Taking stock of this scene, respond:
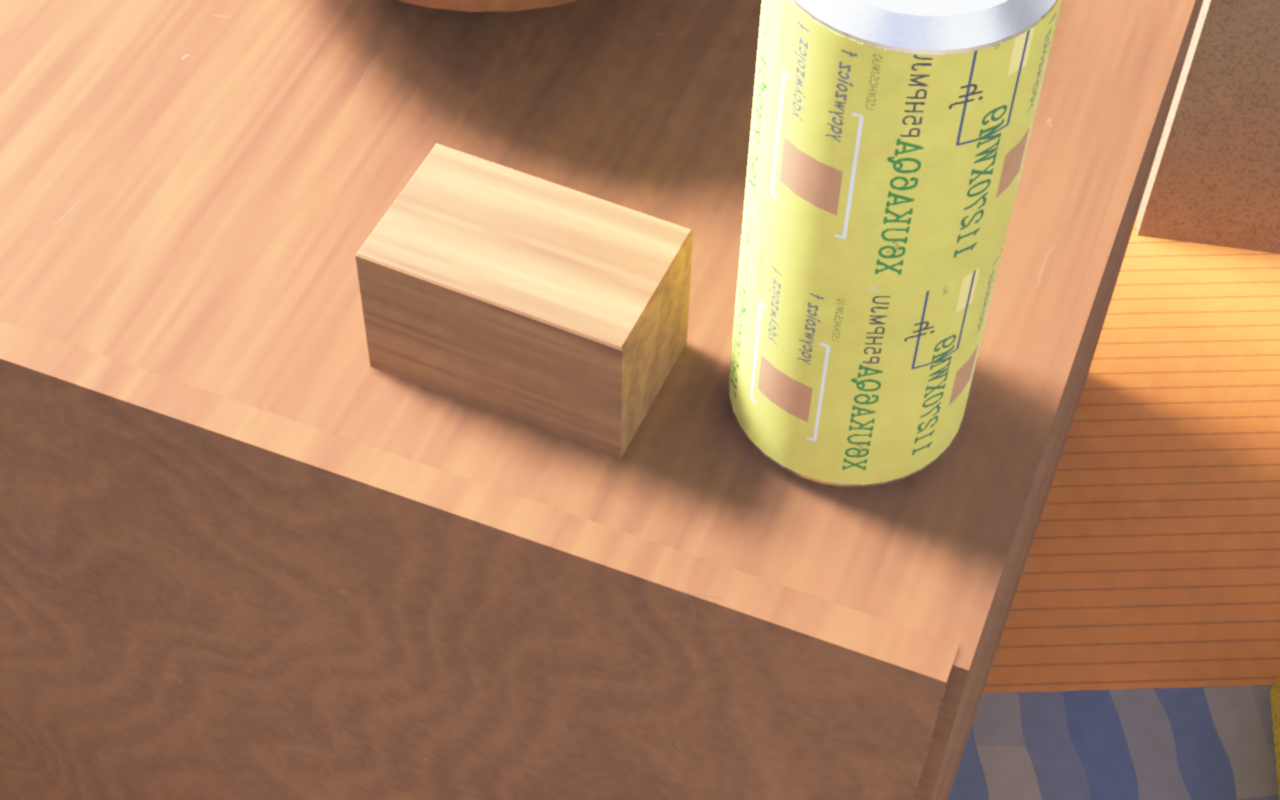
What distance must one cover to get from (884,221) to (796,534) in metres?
0.09

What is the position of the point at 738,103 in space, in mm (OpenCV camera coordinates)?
(25, -76, 518)

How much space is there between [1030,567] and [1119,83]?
339 mm

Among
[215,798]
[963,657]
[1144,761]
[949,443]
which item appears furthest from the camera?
[1144,761]

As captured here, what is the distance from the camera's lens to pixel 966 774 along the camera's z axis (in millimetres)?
768

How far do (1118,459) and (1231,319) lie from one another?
0.10 meters

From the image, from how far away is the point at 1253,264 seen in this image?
0.93 meters

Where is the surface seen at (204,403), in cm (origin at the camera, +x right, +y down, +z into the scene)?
(-9.8, 0.1, 45.4)

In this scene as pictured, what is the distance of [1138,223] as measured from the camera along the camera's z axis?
3.098 ft

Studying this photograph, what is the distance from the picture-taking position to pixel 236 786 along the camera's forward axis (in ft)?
1.97

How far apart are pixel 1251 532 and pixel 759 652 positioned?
1.536 ft

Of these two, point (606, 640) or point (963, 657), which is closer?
point (963, 657)

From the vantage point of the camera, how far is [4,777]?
2.201 feet

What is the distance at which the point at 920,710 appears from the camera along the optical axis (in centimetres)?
42.5

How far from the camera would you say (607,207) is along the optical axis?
44.1 centimetres

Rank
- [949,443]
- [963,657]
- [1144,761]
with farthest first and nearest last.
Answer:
[1144,761] > [949,443] > [963,657]

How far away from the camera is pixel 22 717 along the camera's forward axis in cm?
62.4

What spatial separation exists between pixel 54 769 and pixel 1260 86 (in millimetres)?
562

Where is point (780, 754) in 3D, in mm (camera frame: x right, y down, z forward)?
(32, 81, 461)

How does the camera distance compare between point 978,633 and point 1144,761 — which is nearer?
point 978,633

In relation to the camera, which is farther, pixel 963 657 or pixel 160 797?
pixel 160 797

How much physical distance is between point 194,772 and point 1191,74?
20.35 inches

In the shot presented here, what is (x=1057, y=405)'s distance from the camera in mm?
459
